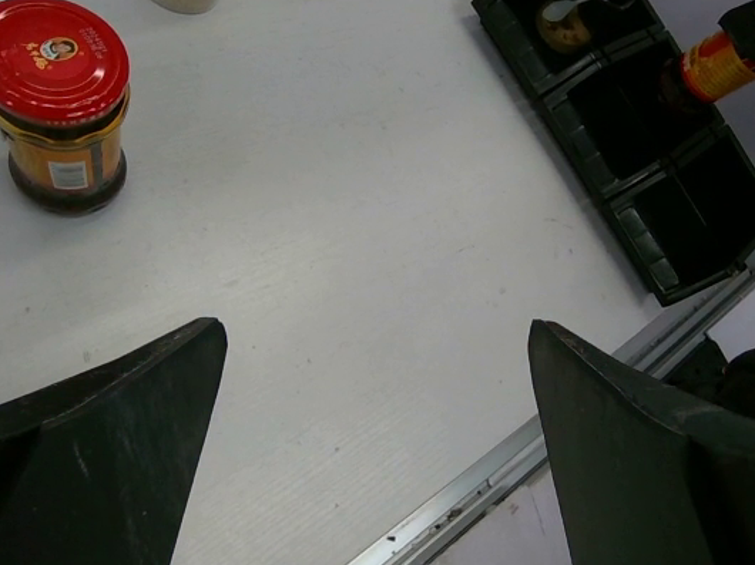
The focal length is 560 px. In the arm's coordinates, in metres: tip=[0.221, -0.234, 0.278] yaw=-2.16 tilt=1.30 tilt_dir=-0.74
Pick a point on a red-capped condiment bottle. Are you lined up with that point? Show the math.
Red-capped condiment bottle: at (49, 63)
Where the gripper would land if lowered straight down: (207, 423)
Offset right in the image ≈ -0.111 m
Offset up in the image ≈ 0.143 m
Image right, in the arm's axes = (cos(yaw), sin(yaw)) = (cos(-2.16), sin(-2.16)) = (-0.556, -0.831)
Image up, in the arm's axes = (-sin(yaw), cos(yaw)) = (0.831, -0.556)
Move = offset right × image right + offset up × image up = -0.111 × (-0.556, -0.831) + 0.143 × (0.831, -0.556) = (0.181, 0.013) m
New position = tip + move = (0.221, -0.234) + (0.181, 0.013) = (0.402, -0.221) m
Distance to move = √(0.181² + 0.013²) = 0.181 m
Lined up (within 0.02 m)? 0.181 ≥ 0.02, so no
